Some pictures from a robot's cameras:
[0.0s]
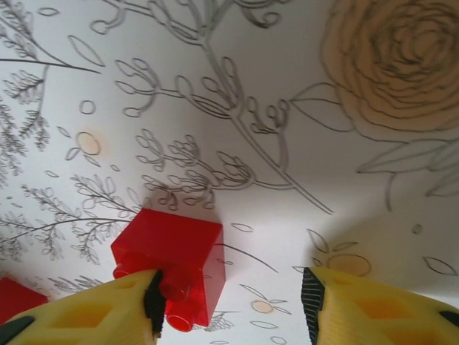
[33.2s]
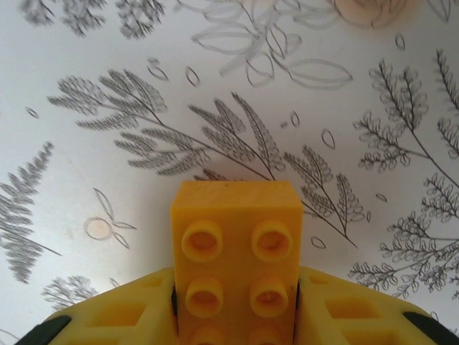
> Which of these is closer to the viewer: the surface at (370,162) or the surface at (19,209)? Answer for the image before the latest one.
the surface at (370,162)
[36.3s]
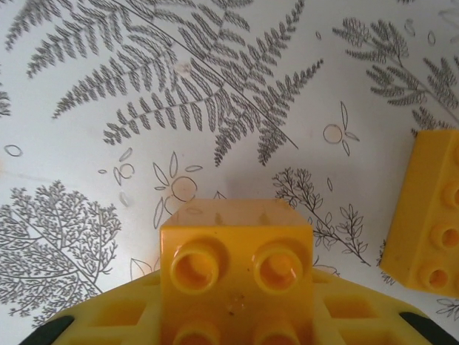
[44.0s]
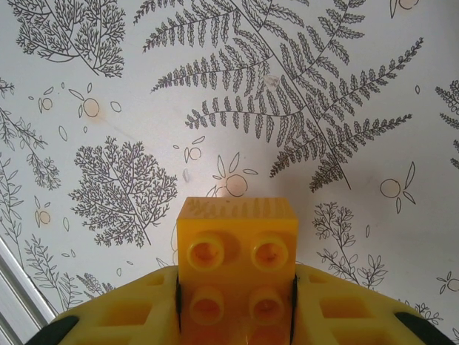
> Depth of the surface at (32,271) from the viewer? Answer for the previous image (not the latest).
approximately 12.1 cm
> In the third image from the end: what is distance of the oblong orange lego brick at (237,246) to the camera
approximately 7.4 cm
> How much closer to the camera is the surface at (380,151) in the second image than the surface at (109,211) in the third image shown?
2.3 cm
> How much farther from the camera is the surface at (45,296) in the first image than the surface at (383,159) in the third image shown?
5.3 cm
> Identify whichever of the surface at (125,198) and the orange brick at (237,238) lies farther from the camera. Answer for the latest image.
the surface at (125,198)
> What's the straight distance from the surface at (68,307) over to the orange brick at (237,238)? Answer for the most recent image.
approximately 15.4 cm
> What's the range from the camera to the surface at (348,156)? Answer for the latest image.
approximately 12.3 cm
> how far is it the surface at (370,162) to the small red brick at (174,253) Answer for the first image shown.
approximately 6.1 cm
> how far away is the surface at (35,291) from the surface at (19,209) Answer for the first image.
approximately 7.6 cm
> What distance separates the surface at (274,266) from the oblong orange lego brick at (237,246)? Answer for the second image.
approximately 1.2 cm
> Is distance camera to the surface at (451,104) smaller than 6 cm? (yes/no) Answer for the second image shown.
no
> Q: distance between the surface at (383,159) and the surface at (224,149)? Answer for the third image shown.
approximately 6.9 cm
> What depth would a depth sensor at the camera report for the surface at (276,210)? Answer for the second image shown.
approximately 7.2 cm
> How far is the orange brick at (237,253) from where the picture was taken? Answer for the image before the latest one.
approximately 6.3 cm
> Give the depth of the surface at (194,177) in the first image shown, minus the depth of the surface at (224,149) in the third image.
-2.9 cm
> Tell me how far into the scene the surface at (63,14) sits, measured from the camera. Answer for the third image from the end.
approximately 8.1 cm
